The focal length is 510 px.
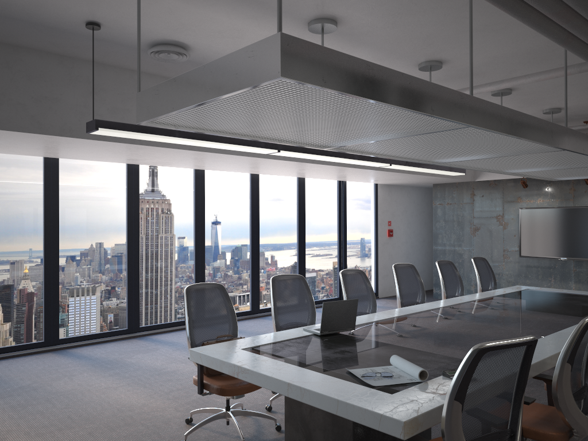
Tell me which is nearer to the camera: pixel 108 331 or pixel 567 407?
pixel 567 407

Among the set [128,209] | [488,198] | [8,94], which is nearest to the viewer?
[8,94]

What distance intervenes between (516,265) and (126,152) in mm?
7616

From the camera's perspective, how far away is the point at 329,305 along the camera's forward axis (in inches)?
164

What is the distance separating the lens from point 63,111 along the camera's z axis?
16.6 ft

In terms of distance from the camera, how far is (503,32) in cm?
449

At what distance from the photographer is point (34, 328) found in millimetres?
6664

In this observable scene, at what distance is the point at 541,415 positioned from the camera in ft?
10.5

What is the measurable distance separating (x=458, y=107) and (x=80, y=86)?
383 centimetres

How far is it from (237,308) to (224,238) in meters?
1.25

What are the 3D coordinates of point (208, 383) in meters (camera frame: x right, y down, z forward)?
(-0.65, 1.24, 3.85)

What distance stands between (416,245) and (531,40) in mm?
8052

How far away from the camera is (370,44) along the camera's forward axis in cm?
478

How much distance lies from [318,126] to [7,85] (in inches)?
125

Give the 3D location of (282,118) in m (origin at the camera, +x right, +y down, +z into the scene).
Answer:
(-0.07, -0.62, 3.12)

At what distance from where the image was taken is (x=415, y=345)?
12.6ft

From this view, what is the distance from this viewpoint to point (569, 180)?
9.24 metres

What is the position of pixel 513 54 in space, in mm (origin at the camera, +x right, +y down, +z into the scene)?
(2192, -1658, 5095)

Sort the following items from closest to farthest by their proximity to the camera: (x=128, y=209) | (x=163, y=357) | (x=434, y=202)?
(x=163, y=357), (x=128, y=209), (x=434, y=202)

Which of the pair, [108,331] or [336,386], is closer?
[336,386]

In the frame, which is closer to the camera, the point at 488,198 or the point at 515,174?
the point at 515,174

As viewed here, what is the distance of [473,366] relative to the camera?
2207 mm

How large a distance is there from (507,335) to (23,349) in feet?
19.0
